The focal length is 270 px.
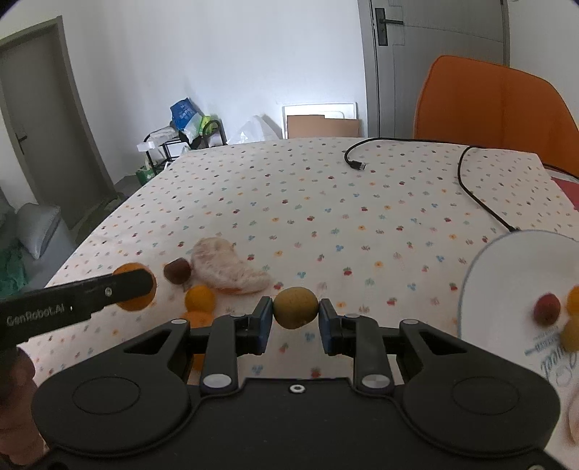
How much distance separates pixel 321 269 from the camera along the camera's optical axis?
0.723ft

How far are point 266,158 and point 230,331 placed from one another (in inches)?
14.46

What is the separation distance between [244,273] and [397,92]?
1.522 m

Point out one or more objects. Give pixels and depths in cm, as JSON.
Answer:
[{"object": "white plate", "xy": [513, 274], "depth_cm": 15.4}, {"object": "small brownish-green fruit", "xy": [295, 307], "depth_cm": 12.5}]

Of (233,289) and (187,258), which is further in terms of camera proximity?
(187,258)

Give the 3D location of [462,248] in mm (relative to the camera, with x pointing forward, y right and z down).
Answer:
(211, 147, 9)

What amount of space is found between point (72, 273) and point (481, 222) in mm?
488

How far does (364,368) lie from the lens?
0.063 m

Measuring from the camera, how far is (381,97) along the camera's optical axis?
53.34 inches

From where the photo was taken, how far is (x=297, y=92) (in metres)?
1.482

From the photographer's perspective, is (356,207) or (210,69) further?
(210,69)

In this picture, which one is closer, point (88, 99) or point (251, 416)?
point (251, 416)

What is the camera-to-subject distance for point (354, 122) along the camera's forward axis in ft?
4.816

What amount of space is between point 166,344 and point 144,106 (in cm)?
235.7

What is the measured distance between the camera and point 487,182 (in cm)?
28.4

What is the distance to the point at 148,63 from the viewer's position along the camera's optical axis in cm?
149.2

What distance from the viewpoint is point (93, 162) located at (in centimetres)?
195.1

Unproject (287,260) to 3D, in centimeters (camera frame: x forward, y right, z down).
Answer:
(23.4, -0.9, 1.9)
